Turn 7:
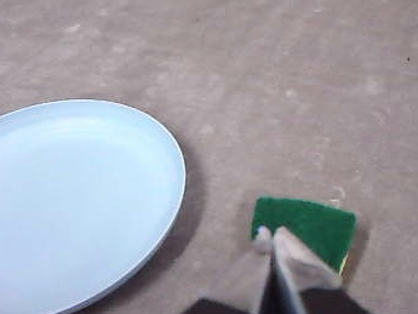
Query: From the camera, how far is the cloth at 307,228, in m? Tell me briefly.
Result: About 0.342 m from the camera.
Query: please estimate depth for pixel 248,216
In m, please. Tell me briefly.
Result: I'd say 0.401 m.
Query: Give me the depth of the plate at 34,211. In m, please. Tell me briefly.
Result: The depth is 0.420 m.
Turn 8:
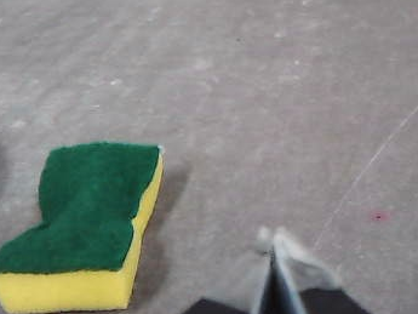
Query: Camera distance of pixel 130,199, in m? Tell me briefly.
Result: It's about 0.301 m away.
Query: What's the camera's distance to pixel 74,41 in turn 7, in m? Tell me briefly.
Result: Depth: 0.581 m.
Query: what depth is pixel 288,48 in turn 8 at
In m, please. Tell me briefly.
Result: Its depth is about 0.494 m.
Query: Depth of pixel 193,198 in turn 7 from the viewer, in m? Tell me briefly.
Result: I'd say 0.420 m.
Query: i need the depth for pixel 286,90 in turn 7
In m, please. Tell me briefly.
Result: About 0.493 m from the camera.
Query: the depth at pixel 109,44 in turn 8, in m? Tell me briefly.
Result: Pixel 109,44 in turn 8 sits about 0.557 m away.
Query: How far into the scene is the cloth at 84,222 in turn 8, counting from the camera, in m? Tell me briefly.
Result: Close to 0.280 m.
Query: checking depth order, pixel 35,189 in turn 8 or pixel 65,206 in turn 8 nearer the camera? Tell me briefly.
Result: Closer: pixel 65,206 in turn 8
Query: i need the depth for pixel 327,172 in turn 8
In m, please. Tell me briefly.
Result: I'd estimate 0.339 m.
